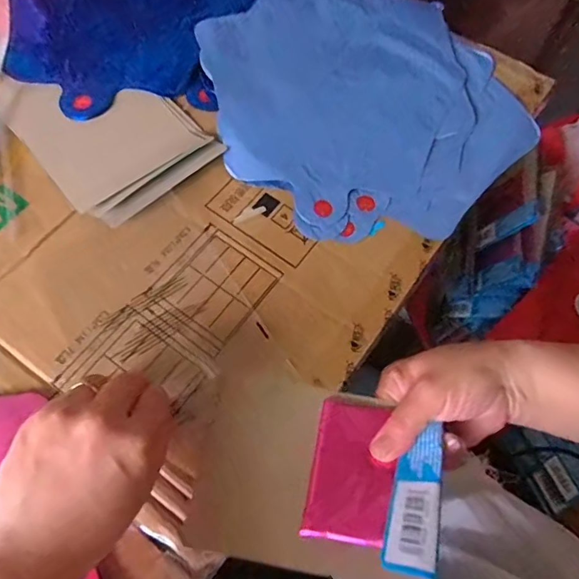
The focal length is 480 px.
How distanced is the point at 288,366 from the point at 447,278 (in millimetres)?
398

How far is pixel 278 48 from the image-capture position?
1.478 feet

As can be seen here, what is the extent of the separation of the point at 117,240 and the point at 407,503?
10.74 inches

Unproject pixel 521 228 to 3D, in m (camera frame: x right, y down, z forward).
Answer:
(0.285, -0.075, 0.594)

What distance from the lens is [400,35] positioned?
469mm

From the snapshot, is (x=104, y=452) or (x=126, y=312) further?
(x=126, y=312)

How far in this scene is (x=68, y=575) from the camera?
21.5 cm

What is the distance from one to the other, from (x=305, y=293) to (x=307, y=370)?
6.0 centimetres

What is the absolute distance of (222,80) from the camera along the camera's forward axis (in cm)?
42.7

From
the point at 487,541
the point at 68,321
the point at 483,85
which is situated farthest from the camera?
the point at 483,85

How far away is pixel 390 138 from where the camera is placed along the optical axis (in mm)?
425

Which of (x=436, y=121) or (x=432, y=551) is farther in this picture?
(x=436, y=121)

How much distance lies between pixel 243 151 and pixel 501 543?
39.8cm

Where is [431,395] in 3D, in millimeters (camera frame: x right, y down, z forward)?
(90, 67, 301)

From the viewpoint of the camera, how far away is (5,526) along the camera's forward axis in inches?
8.52

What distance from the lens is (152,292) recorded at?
35.9cm

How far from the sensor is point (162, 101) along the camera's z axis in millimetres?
430

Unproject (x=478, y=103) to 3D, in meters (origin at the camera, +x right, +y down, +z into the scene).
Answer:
(0.171, -0.167, 0.442)

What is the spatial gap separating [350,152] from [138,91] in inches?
7.64

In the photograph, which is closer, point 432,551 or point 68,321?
point 432,551

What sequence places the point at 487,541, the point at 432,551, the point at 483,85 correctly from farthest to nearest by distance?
1. the point at 483,85
2. the point at 487,541
3. the point at 432,551

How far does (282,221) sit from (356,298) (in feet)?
0.282

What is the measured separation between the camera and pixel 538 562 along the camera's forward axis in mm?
388
